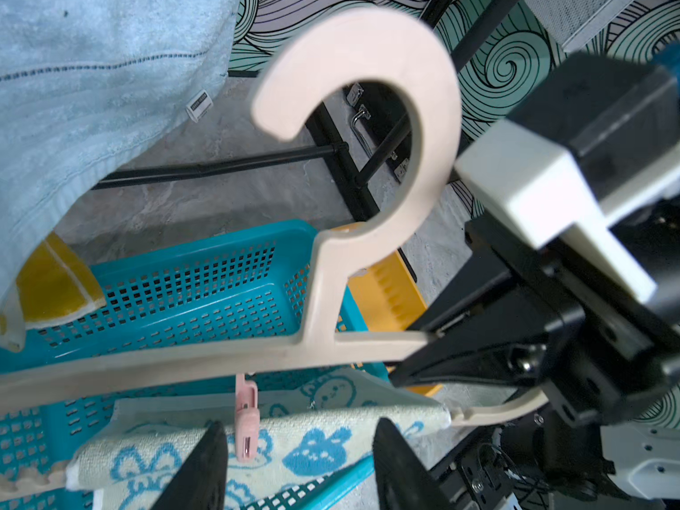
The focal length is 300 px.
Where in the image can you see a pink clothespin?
(247,421)

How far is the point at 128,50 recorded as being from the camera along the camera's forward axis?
156mm

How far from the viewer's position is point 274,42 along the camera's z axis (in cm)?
60.1

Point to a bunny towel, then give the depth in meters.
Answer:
(323,448), 0.201 meters

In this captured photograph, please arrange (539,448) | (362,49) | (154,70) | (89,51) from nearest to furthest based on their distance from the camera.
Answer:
(362,49), (89,51), (154,70), (539,448)

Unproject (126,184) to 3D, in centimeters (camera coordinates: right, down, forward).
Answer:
(-29.6, -9.1, 37.8)

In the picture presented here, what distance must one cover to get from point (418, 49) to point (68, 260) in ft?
0.994

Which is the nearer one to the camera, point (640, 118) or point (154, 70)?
point (640, 118)

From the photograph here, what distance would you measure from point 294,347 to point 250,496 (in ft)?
0.466

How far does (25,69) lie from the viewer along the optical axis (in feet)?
0.375

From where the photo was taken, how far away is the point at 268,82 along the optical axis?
0.072 meters

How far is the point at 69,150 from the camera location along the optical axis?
150 mm

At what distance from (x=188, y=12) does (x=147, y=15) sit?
32 mm

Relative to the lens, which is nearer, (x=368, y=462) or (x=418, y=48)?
(x=418, y=48)

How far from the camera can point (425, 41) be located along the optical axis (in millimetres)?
84

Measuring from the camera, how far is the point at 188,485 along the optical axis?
62 millimetres

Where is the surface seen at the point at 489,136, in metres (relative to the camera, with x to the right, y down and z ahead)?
(0.049, -0.037, 0.108)

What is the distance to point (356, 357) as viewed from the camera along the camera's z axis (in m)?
0.147
